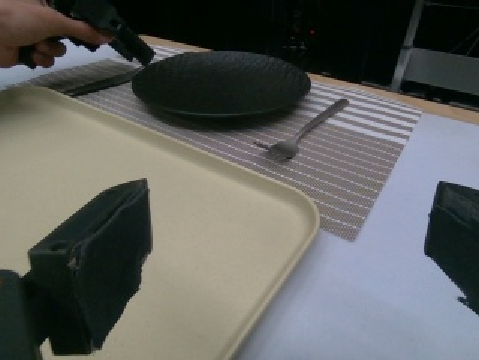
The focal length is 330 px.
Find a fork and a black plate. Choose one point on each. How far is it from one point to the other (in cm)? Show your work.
Fork: at (283, 150), depth: about 29.9 cm
Black plate: at (213, 84), depth: about 40.4 cm
Gap in the image plane: about 12.0 cm
Depth gap = 40.4 - 29.9 = 10.5 cm
Distance = sqrt(gap in the image plane^2 + depth gap^2) = sqrt(12.0^2 + 10.5^2) = 15.9 cm
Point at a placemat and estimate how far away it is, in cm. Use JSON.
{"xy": [340, 168], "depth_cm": 28.3}
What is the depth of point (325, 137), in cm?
32.5
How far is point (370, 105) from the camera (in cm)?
39.1
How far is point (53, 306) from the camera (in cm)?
6.4
